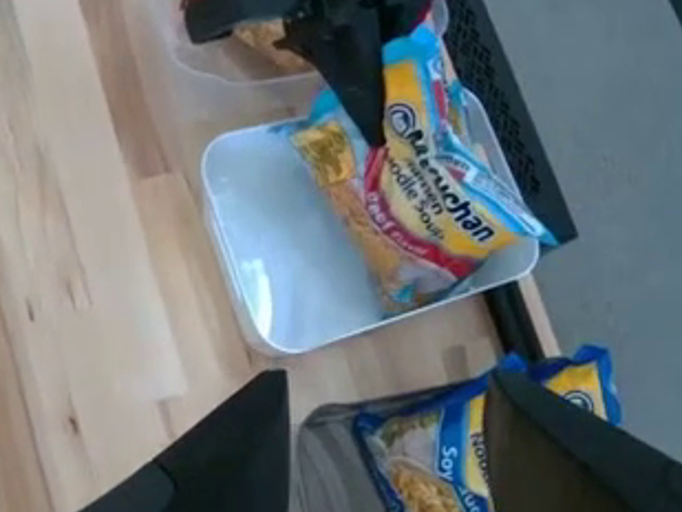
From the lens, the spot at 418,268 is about 48 centimeters away.
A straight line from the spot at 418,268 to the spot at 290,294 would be 9 centimeters long.
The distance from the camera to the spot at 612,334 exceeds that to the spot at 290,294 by 101 centimeters.
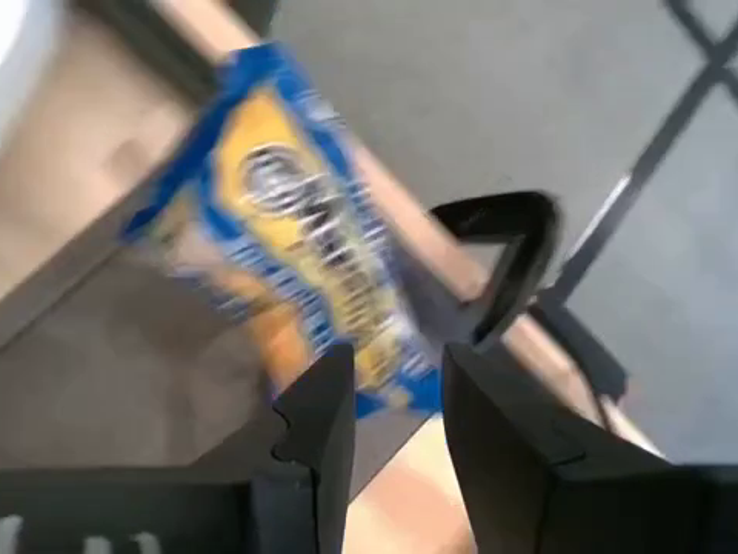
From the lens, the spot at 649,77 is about 139 centimeters away.
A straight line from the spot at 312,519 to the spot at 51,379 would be 21 centimeters long.
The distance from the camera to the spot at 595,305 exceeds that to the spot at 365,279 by 117 centimeters.
